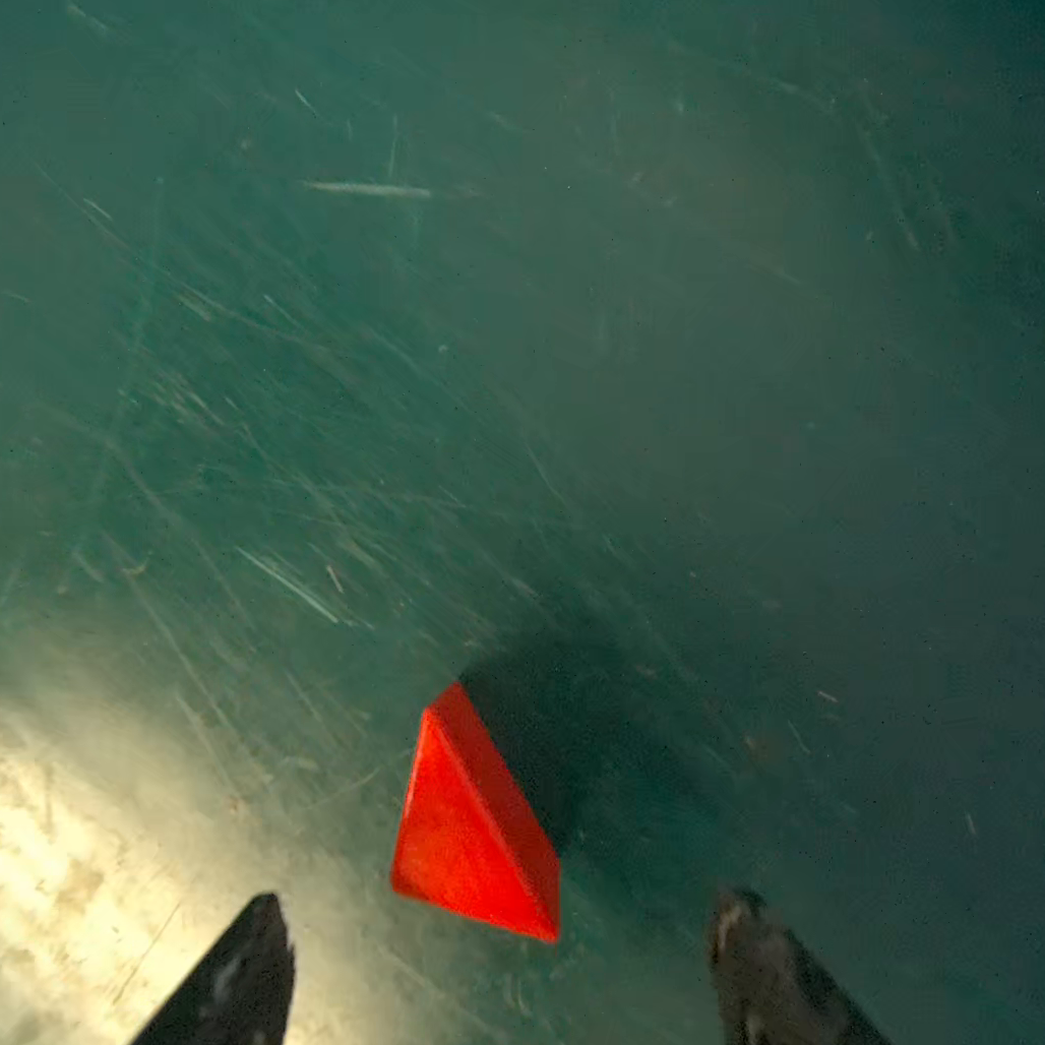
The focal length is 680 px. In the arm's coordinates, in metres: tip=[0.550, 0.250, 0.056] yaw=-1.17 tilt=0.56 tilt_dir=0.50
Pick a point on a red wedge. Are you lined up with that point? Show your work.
Red wedge: pixel (472, 825)
Going straight down, the gripper lands at: (519, 947)
Gap right in the picture ≈ -0.007 m
Gap up in the picture ≈ 0.016 m
Picture right, in the arm's axes = (cos(yaw), sin(yaw)) = (cos(-1.17), sin(-1.17)) = (0.390, -0.921)
Picture up, in the arm's axes = (-sin(yaw), cos(yaw)) = (0.921, 0.390)
Move = gap right × picture right + gap up × picture up = -0.007 × (0.390, -0.921) + 0.016 × (0.921, 0.390) = (0.012, 0.013) m
New position = tip + move = (0.550, 0.250) + (0.012, 0.013) = (0.562, 0.263) m
Distance to move = √(0.012² + 0.013²) = 0.018 m
Lined up (within 0.02 m)? 0.018 < 0.02, so yes
